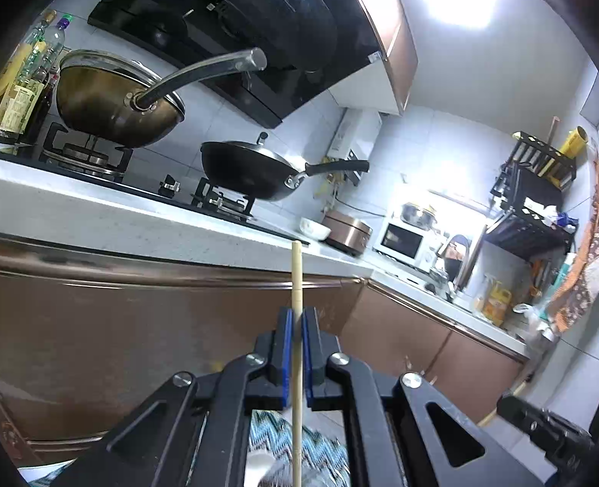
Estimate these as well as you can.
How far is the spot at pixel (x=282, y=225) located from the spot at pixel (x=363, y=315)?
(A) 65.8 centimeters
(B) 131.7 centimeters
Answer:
A
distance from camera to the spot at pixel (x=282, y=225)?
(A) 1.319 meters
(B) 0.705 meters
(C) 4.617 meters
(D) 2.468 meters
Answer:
A
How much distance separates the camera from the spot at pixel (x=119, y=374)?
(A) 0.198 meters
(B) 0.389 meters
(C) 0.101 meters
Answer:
A
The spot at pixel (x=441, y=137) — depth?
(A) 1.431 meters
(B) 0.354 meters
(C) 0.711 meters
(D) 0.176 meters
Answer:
A
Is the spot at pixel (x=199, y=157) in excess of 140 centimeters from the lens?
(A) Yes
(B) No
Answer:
B
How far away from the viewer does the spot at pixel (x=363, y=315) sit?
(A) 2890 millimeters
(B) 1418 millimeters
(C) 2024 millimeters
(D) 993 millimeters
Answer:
D
